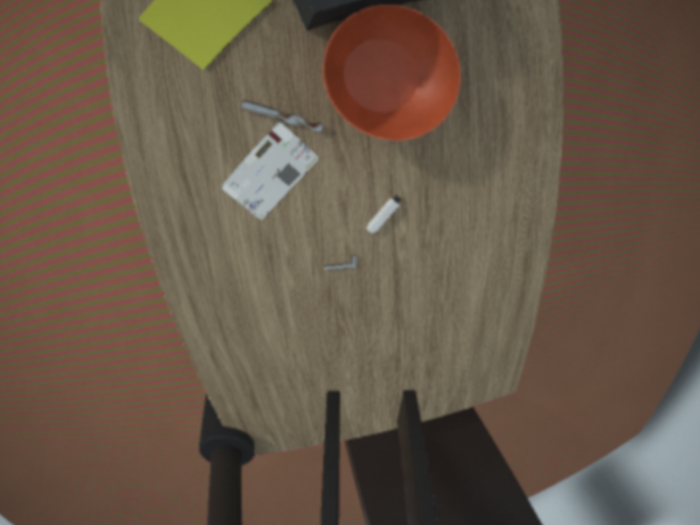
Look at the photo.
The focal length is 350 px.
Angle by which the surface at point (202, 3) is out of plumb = 90°
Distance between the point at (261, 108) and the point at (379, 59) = 12.1 cm
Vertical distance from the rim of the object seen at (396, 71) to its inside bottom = 4.1 cm
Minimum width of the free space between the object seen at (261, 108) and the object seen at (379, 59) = 2.7 cm
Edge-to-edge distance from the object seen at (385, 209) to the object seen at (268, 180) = 8.4 cm
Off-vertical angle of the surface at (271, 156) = 90°
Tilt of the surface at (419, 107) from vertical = 41°
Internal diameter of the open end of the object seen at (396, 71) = 12.2 cm
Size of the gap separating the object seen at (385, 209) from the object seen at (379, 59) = 7.1 cm
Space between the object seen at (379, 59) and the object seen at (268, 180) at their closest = 5.2 cm
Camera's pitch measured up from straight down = 27°
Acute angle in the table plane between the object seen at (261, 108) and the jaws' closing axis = 21°
